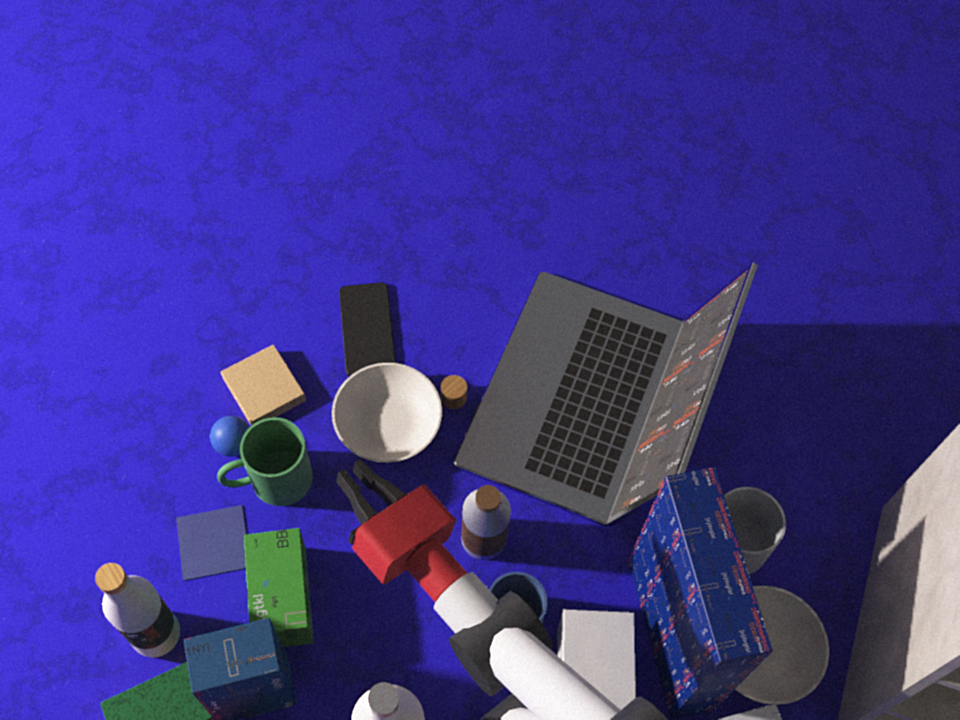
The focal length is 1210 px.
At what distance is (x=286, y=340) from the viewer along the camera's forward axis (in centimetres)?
167.8

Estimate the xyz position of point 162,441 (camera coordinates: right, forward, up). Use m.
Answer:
(-0.420, 1.604, -0.108)

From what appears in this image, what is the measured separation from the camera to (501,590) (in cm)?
148.8

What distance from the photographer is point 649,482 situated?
1469 millimetres

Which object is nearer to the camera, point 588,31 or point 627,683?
point 627,683

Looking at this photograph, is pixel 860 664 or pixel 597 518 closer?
pixel 860 664

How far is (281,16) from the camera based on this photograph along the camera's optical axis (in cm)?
194.8

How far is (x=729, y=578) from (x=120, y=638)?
0.746 metres

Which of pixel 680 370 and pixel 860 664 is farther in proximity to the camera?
pixel 680 370

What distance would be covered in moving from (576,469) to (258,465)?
0.417 meters

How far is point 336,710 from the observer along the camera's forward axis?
1.451m

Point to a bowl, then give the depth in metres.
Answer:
(386, 412), 1.628 metres

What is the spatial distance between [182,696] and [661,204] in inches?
37.72

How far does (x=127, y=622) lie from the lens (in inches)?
52.94

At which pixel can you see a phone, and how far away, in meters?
[366, 326], 1.683 meters

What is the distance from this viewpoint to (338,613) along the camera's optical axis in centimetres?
150.5

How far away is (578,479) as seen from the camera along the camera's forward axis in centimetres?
158.2

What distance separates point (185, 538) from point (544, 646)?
1.967 ft

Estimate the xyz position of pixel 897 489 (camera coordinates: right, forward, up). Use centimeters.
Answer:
(55.2, 160.2, -17.1)
